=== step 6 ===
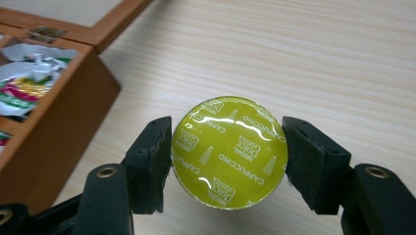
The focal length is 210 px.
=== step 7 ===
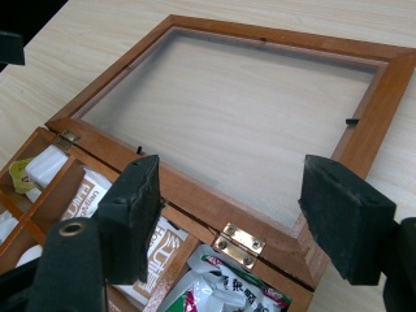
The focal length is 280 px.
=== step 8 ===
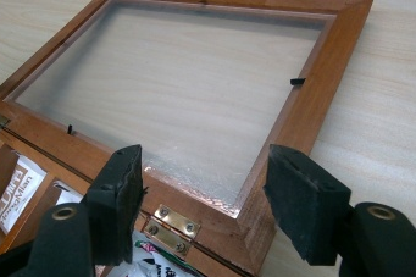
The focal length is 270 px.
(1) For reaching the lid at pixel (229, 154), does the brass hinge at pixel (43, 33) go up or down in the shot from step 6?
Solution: down
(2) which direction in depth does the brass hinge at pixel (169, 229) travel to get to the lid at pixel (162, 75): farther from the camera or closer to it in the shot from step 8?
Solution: farther
